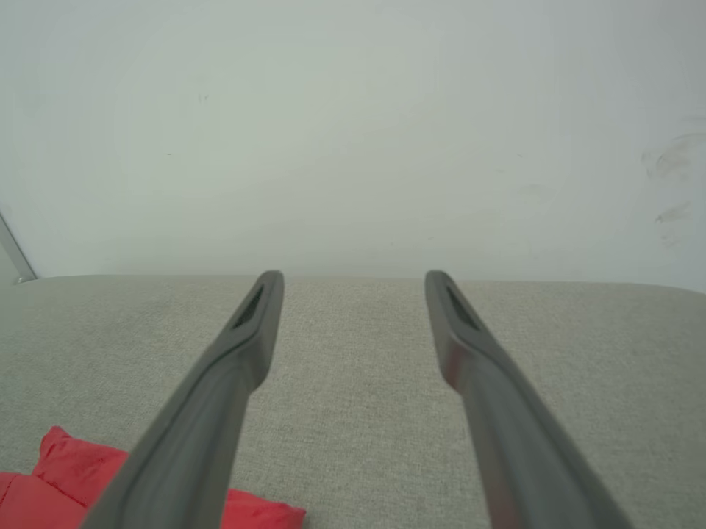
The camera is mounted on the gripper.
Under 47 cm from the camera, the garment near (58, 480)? Yes
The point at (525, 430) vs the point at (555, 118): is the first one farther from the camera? No
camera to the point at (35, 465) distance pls ~27.2 cm
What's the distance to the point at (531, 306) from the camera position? ~40.5 cm
